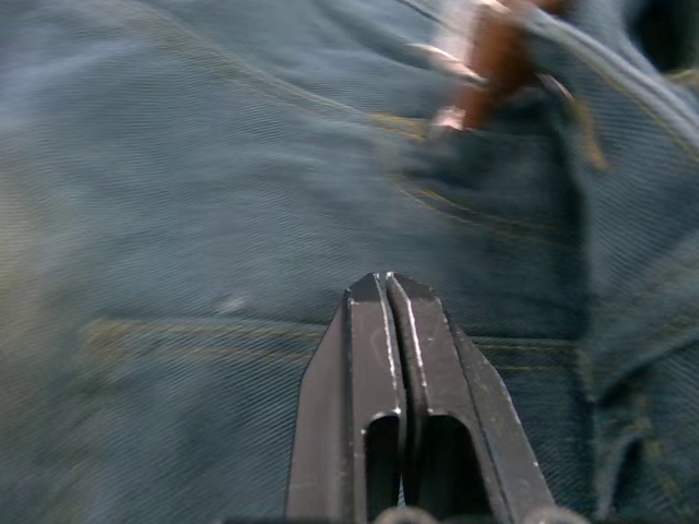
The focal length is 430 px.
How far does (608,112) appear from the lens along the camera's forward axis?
0.10 meters

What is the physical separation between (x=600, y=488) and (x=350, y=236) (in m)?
0.08

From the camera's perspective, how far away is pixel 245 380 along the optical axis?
3.82 inches

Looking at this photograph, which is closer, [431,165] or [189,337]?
[189,337]

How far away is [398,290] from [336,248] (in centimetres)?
3.7

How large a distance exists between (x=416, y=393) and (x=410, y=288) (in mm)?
23

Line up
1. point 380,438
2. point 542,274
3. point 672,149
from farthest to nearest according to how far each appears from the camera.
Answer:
point 542,274 → point 672,149 → point 380,438

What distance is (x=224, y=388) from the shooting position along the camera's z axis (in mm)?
95

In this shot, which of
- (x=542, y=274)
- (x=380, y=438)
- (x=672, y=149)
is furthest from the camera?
(x=542, y=274)

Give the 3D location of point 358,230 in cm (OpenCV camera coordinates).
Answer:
(0.3, -0.8, 12.1)

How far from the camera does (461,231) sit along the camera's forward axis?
129 millimetres

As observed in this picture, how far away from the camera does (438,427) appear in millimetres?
61

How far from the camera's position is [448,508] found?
6.2cm

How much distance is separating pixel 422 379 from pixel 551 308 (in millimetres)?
67

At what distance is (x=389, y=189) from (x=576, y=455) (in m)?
0.08

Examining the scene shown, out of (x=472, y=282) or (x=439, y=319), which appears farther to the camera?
(x=472, y=282)

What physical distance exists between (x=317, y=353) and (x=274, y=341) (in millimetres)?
36

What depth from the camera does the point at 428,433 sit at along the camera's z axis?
61 millimetres

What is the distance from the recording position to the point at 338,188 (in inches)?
4.92

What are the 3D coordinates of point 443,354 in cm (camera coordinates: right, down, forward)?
(1.5, 1.5, 6.9)

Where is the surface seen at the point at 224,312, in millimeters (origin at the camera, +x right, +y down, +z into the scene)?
(-28, 12, 98)

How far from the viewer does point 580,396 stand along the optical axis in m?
0.10

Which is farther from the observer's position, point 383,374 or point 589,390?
point 589,390
